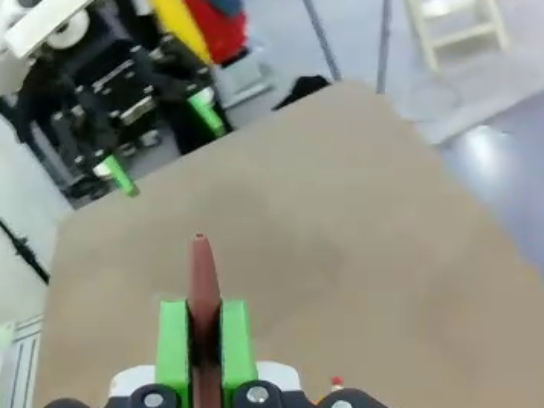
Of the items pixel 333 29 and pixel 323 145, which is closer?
pixel 323 145

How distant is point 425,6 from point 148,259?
2.536 meters

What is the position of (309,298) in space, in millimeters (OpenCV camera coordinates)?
(43, 105, 610)

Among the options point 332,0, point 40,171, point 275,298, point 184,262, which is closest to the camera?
point 275,298

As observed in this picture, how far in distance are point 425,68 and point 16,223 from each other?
2.040 metres

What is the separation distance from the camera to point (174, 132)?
201.2 centimetres

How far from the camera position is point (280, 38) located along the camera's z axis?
143.54 inches

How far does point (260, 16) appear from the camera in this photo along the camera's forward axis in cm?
412.7

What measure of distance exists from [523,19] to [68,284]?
2.743m

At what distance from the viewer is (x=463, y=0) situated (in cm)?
271.8

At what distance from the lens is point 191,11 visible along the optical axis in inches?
69.23

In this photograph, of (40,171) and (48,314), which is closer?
(48,314)

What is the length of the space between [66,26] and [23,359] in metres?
0.713

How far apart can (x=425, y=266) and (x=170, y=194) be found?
45.1cm

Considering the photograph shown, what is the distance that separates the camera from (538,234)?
1.697 meters

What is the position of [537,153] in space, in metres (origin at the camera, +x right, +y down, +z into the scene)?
(1.019, -0.181, 1.960)

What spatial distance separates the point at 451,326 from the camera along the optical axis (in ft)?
1.675

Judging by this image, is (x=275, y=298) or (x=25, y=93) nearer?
(x=25, y=93)

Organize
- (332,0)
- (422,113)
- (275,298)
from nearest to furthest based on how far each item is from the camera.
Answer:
(275,298) < (422,113) < (332,0)

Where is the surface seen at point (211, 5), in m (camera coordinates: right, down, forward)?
(-0.190, -0.659, 1.756)

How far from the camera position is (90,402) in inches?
23.73

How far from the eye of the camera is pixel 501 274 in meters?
0.531

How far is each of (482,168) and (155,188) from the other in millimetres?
1507
